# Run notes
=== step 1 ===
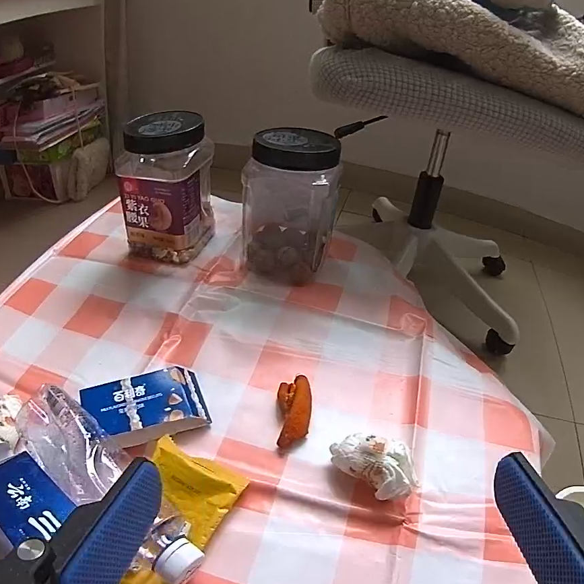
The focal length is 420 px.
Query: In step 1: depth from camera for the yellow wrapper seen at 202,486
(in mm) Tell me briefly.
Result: Somewhere near 280mm.
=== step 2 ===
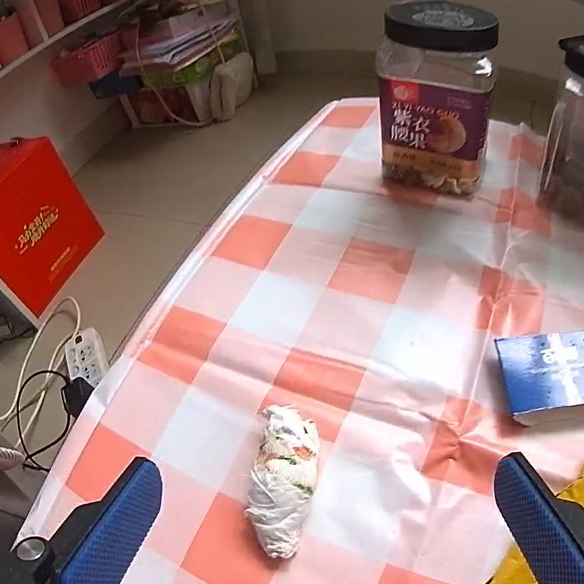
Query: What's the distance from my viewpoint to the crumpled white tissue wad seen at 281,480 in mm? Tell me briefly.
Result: It's about 214mm away.
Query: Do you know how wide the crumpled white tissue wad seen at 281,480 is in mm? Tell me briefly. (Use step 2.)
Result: About 38mm across.
